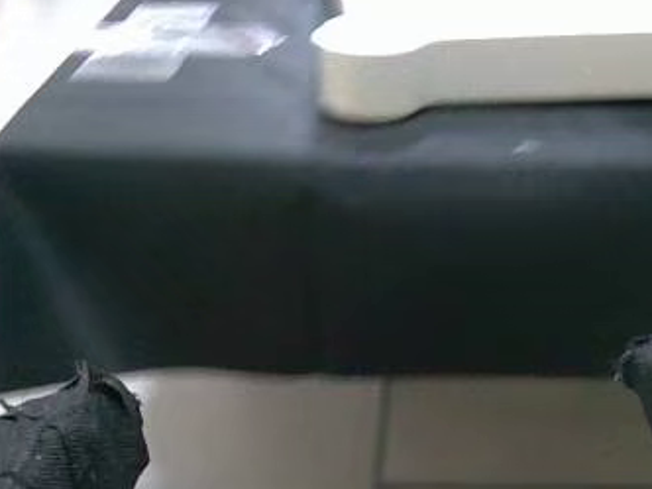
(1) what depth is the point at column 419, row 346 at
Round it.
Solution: About 38 cm from the camera.
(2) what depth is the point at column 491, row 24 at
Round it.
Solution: About 41 cm from the camera.
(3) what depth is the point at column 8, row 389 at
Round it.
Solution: About 37 cm from the camera.
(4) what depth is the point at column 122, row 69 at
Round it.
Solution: About 47 cm from the camera.
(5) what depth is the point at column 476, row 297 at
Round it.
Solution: About 37 cm from the camera.
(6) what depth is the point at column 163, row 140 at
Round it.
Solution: About 38 cm from the camera.
